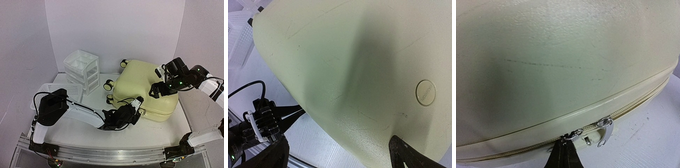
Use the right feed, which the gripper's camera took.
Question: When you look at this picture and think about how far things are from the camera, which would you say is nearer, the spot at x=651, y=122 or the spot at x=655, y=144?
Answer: the spot at x=655, y=144

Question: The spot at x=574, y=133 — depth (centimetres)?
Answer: 8.7 cm

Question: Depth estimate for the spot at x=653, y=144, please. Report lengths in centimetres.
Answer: 17.2 cm

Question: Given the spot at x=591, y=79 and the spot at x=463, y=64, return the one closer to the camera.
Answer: the spot at x=463, y=64

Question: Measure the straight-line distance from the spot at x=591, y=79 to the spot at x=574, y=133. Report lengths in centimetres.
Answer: 4.9 cm

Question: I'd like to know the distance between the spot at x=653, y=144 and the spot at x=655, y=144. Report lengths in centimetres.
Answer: 0.5 cm

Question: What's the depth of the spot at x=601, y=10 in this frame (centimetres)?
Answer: 4.1 cm

